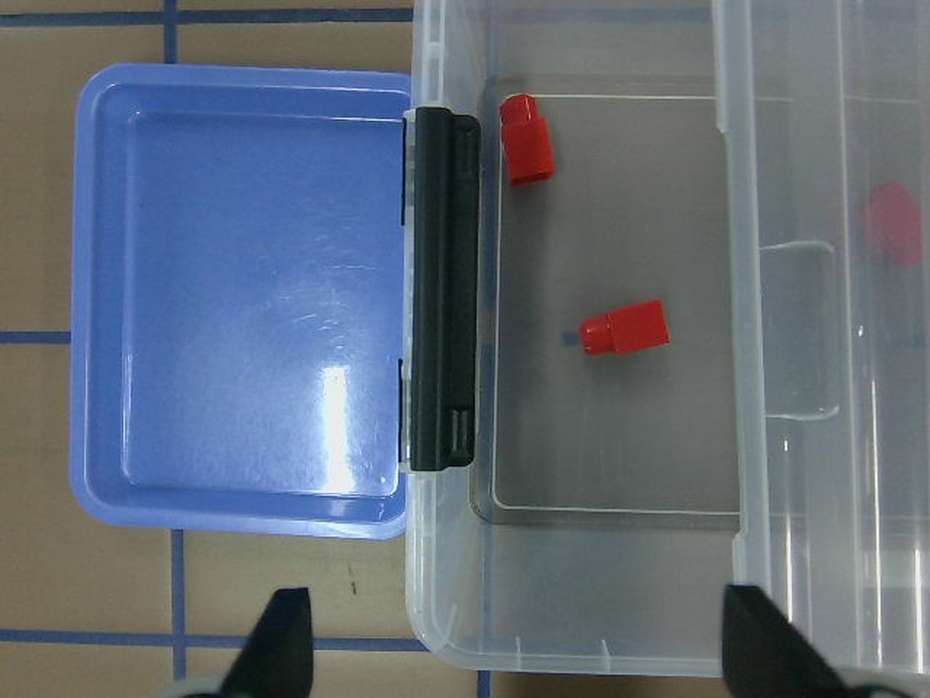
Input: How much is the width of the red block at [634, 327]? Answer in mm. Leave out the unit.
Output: 31
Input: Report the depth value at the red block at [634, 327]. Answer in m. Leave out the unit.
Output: 0.465
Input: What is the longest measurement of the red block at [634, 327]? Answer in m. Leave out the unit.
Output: 0.058
